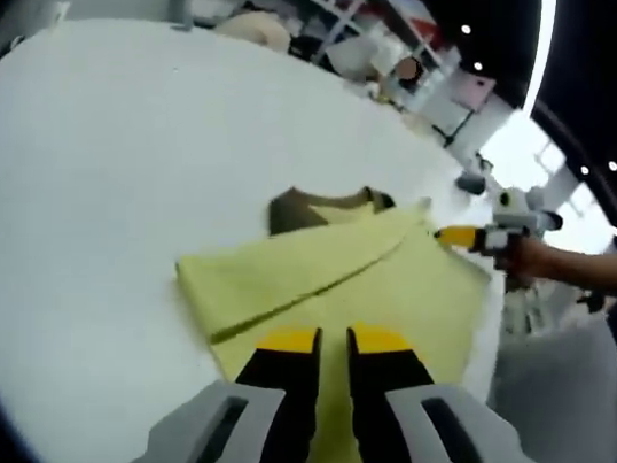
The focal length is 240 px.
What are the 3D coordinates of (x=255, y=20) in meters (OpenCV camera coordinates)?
(-0.358, -1.223, 1.011)

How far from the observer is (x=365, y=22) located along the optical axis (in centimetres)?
202.9

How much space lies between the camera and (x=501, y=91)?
10.367ft

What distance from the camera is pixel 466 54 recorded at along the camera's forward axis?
3.225m

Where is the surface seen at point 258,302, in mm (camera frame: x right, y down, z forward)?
(-28, 39, 127)

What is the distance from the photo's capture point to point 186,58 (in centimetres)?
33.7

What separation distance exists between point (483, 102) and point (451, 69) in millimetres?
3508

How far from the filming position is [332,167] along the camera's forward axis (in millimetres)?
308

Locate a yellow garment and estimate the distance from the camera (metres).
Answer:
(340, 278), 0.172 metres

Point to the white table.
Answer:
(111, 172)

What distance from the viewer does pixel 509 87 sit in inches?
117.62

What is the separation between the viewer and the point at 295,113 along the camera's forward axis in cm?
37.8

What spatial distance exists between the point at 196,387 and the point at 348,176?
0.288 meters

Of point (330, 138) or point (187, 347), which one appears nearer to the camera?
point (187, 347)

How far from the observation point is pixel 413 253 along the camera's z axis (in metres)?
0.258

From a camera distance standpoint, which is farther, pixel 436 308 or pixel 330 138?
pixel 330 138

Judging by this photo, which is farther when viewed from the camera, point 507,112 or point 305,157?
point 507,112

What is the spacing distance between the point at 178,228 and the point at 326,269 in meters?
0.104

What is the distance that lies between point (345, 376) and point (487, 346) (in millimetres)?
231
